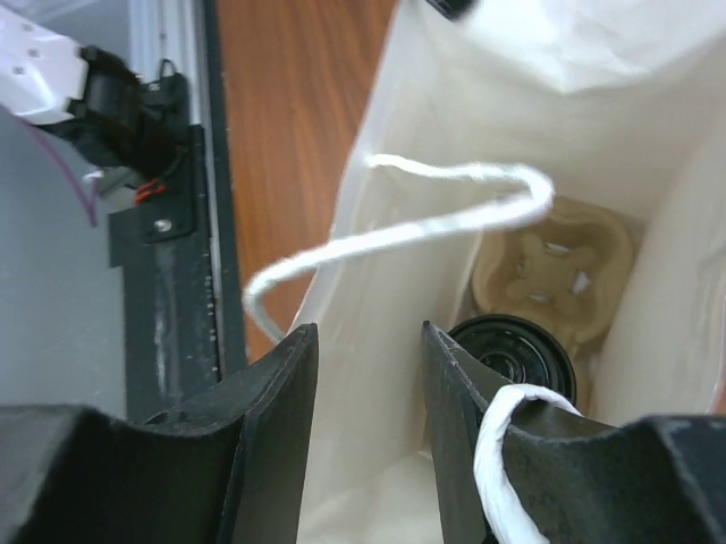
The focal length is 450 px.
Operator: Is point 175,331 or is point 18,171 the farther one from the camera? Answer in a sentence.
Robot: Between point 175,331 and point 18,171, the greater distance from the camera belongs to point 18,171.
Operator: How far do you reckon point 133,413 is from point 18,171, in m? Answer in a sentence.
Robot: The estimated distance from point 18,171 to point 133,413 is 0.364 metres.
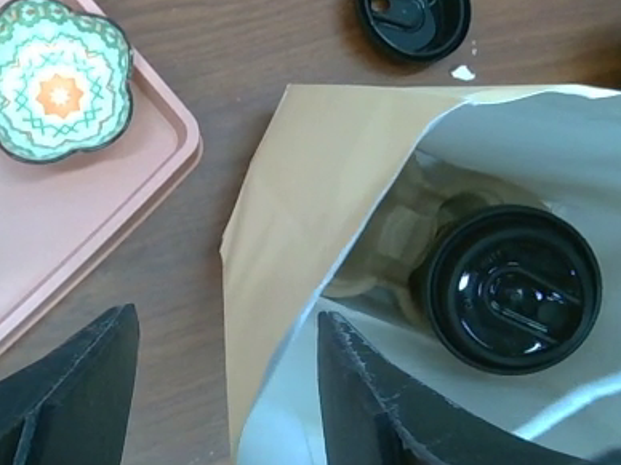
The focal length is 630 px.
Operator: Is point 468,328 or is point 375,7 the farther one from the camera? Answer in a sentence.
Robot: Between point 468,328 and point 375,7, the greater distance from the camera belongs to point 375,7.
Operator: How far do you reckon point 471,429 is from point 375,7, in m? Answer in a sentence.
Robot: The estimated distance from point 375,7 to point 471,429 is 0.418 metres.
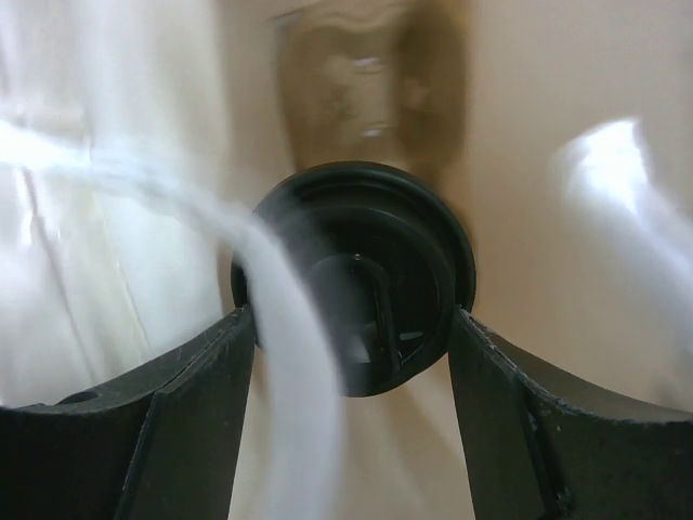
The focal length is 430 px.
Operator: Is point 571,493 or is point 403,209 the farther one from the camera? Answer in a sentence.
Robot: Between point 571,493 and point 403,209, the greater distance from the camera belongs to point 403,209.
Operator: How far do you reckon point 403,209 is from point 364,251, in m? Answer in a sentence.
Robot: The estimated distance from point 364,251 to point 403,209 is 0.019 metres.
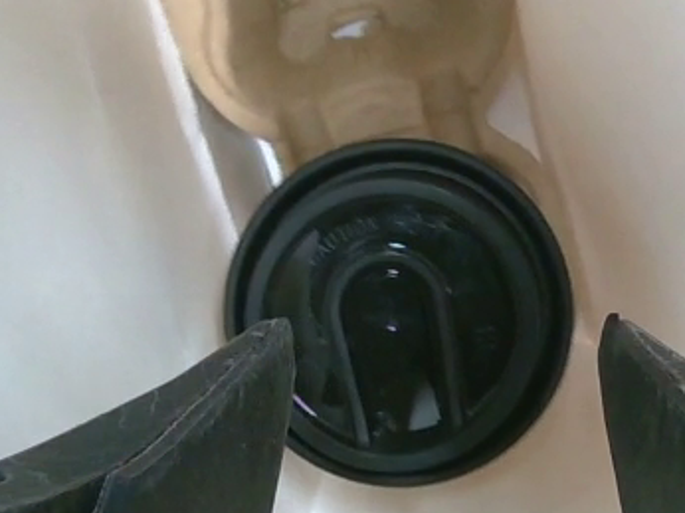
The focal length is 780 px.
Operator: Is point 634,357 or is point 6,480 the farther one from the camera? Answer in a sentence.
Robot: Between point 634,357 and point 6,480, the greater distance from the camera belongs to point 634,357.
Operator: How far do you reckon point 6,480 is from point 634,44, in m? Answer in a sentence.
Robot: The estimated distance from point 634,44 to point 6,480 is 0.108 metres.
